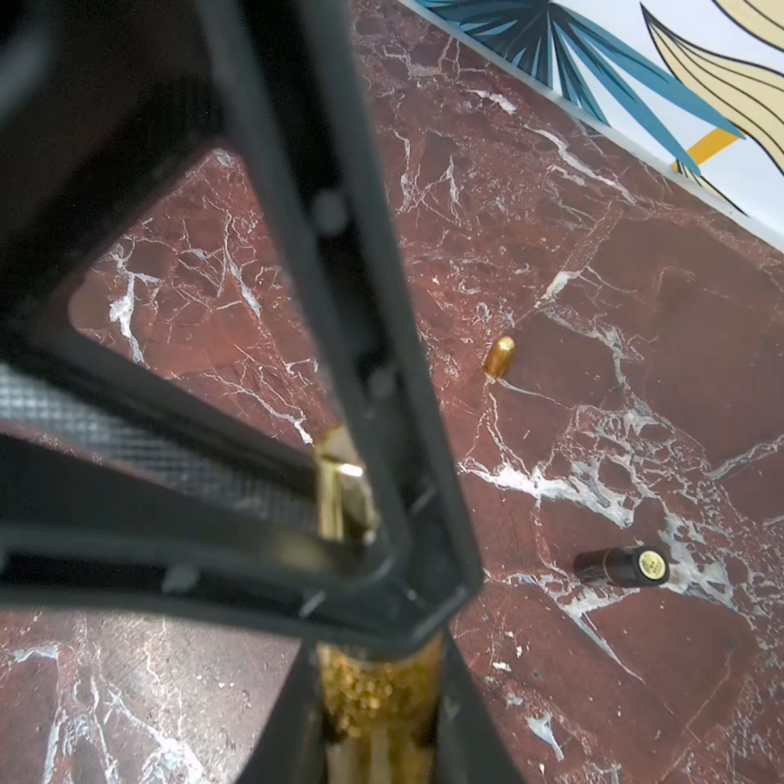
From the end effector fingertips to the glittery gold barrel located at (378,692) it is 3.0 cm.
